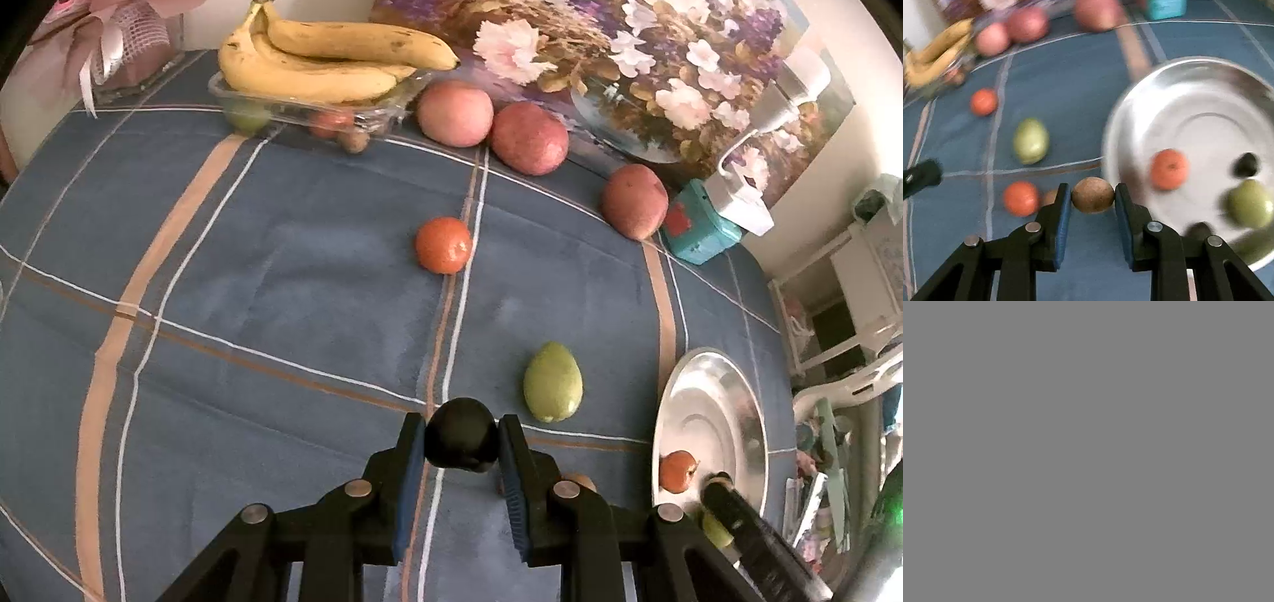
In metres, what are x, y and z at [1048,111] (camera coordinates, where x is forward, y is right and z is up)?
(0.242, -0.050, 0.048)

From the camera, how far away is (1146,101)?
201mm

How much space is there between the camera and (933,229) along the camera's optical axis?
215mm

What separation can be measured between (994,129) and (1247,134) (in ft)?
1.043

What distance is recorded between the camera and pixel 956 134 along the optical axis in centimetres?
26.9

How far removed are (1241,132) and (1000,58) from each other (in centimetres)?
39.4

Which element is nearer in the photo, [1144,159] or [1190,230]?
[1190,230]

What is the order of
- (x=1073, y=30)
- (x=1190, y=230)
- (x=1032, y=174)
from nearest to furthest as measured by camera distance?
(x=1190, y=230) → (x=1032, y=174) → (x=1073, y=30)

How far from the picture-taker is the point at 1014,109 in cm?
25.7

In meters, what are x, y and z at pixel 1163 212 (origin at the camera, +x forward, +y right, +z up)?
(0.171, 0.069, -0.058)

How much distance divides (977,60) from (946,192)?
0.867 feet

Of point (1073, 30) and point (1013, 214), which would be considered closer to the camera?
point (1013, 214)

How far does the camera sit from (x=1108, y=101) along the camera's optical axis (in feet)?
0.740

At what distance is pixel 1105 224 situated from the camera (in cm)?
18.0

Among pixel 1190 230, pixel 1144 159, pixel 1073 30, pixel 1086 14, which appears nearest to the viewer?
pixel 1190 230

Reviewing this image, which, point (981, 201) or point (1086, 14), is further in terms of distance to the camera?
point (1086, 14)

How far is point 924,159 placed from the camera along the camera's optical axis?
27.0 centimetres

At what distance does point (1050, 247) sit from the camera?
0.073 m

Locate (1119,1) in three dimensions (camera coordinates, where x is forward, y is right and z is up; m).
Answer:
(0.307, 0.059, 0.285)

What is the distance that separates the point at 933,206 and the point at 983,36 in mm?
303

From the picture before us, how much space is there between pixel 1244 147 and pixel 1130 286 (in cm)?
18.3

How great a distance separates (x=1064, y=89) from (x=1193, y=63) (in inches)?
6.34

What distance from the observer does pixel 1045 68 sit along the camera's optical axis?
0.272m
